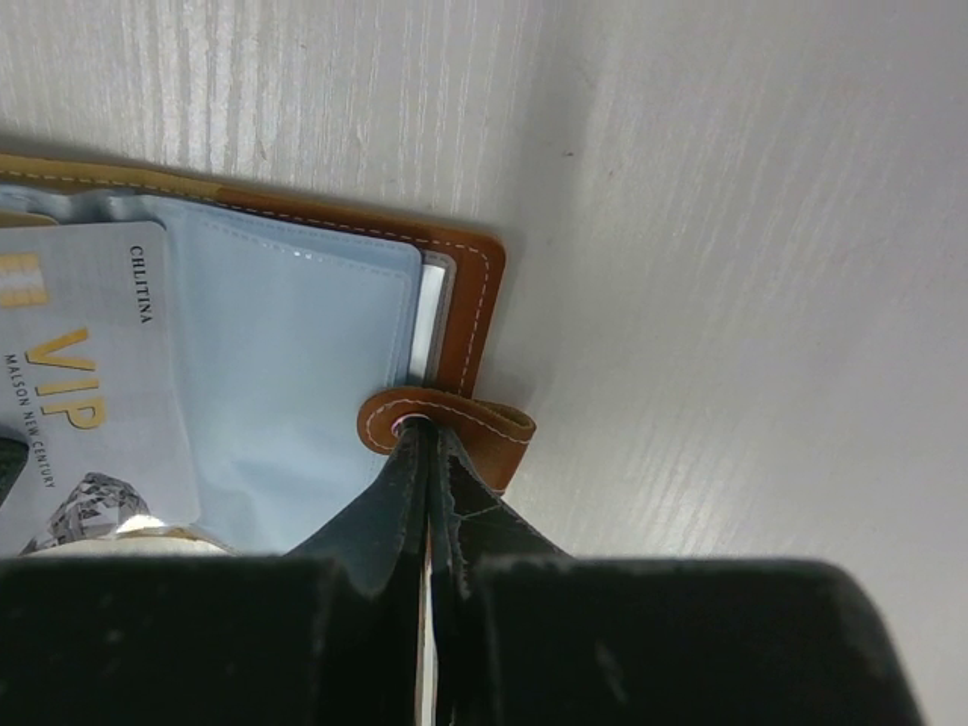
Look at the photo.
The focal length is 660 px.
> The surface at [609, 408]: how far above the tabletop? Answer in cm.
Around 0.0 cm
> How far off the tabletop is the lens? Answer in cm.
Around 12.4 cm
